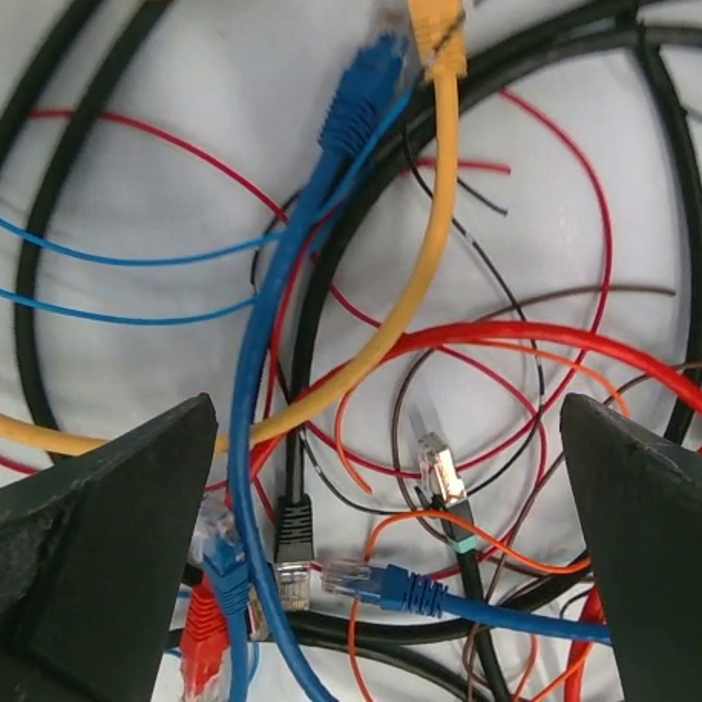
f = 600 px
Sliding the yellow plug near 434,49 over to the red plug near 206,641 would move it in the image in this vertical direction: down.
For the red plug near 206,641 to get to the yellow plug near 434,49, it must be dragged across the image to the right.
